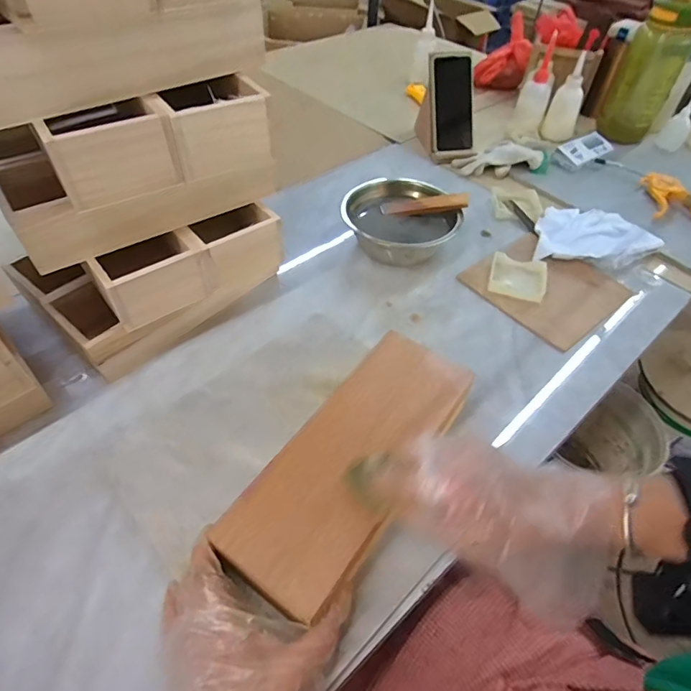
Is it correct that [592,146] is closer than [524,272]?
No

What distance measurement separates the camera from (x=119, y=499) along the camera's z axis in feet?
1.384

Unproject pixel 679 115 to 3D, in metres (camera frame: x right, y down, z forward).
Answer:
(0.687, -0.474, 0.930)

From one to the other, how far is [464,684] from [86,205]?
540 mm

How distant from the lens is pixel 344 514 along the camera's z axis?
0.351 m

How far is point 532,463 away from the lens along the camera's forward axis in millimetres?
491

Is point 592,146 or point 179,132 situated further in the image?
point 592,146

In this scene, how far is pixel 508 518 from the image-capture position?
280mm

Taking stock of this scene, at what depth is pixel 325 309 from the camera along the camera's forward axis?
1.995 ft

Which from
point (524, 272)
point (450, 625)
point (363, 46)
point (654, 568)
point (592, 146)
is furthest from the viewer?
point (363, 46)

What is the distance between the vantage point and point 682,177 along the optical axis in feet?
3.002

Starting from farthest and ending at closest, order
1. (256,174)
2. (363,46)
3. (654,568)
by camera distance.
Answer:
(363,46)
(256,174)
(654,568)

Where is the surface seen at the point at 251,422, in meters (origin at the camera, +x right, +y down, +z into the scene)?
(-0.100, 0.082, 0.477)

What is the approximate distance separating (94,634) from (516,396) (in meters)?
0.458

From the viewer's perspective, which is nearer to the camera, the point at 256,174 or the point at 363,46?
the point at 256,174

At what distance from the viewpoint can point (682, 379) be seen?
114.4cm

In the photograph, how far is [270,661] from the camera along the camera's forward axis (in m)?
0.303

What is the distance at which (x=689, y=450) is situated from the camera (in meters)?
1.170

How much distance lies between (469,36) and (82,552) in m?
2.769

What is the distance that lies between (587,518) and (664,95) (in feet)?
3.266

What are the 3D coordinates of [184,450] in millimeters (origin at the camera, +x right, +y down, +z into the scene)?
(-162, 105, 454)

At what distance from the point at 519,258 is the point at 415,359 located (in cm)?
34.2

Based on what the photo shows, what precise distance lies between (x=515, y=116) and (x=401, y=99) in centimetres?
29.4
